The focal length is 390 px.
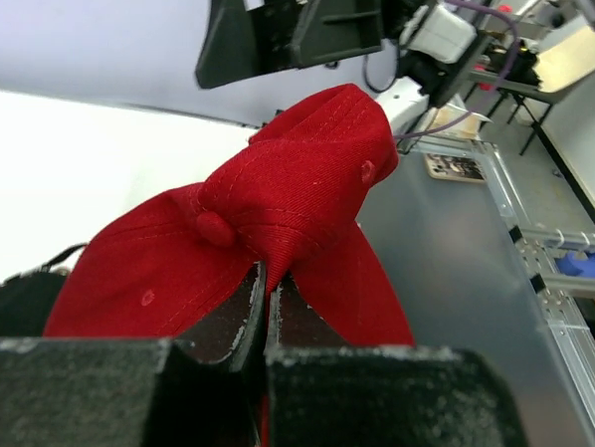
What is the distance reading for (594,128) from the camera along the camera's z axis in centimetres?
228.9

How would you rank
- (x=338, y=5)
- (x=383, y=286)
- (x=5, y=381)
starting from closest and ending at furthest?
1. (x=5, y=381)
2. (x=383, y=286)
3. (x=338, y=5)

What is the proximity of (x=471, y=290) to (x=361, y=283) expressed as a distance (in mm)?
635

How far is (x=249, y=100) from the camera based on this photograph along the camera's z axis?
2.887ft

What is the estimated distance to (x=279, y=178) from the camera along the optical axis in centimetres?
13.3

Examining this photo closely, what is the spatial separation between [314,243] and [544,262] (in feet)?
2.77

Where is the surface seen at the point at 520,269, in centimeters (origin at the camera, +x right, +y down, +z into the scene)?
(44.6, 9.2, 78.7)

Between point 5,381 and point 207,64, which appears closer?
point 5,381

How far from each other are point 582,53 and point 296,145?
8.099ft

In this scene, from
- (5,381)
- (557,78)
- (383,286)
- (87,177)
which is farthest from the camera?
(557,78)

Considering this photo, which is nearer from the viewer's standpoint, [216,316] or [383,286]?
[216,316]

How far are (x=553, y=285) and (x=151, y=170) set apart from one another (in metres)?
0.80

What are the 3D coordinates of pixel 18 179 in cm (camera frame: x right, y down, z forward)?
(-47.2, -7.4, 64.3)

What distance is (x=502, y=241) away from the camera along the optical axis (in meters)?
0.82

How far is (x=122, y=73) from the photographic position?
80.9 centimetres

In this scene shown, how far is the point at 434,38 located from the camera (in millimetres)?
508

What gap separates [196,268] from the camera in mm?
158

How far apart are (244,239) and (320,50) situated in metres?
0.15

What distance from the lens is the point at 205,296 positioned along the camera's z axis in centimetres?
15.1

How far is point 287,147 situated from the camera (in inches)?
5.50

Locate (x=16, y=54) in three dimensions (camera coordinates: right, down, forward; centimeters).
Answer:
(-56.3, -33.9, 76.2)

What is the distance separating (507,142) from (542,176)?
30.7cm

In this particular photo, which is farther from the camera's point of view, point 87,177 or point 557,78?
point 557,78
